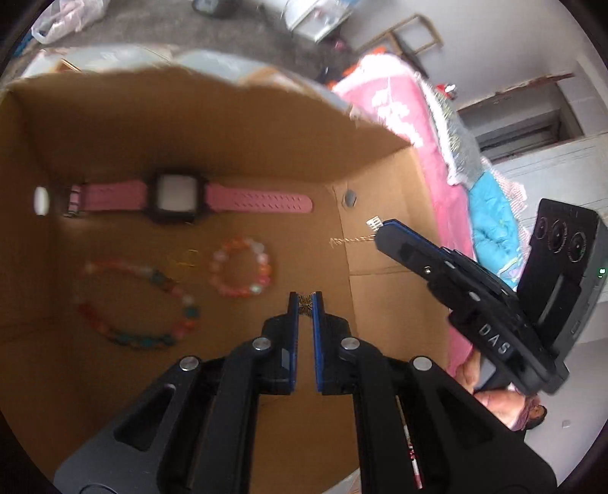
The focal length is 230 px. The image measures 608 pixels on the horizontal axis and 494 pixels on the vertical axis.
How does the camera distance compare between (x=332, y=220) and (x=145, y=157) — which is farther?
(x=332, y=220)

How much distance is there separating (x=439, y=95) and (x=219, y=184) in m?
0.658

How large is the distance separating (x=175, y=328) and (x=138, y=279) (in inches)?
1.93

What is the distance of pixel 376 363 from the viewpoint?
0.073 metres

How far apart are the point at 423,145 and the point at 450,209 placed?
15.4cm

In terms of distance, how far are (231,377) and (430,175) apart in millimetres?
501

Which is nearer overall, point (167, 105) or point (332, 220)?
point (167, 105)

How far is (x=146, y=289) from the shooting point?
0.149 m

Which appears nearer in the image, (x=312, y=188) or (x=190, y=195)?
(x=190, y=195)

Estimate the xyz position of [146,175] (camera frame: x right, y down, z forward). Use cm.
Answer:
(-12.9, -5.7, 15.2)

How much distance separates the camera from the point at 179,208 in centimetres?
16.1

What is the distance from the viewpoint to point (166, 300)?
0.158 m

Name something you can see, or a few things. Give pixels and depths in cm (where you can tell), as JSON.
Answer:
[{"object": "thin gold chain", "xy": [351, 239]}, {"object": "cardboard box", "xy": [383, 178], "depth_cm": 22.3}]

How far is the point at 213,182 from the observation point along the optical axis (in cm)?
19.4

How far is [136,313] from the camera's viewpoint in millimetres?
141

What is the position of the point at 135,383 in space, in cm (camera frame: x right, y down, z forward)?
(-13.4, 11.0, 12.5)

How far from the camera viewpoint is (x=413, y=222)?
0.651 ft

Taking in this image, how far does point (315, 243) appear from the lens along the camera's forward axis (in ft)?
0.839
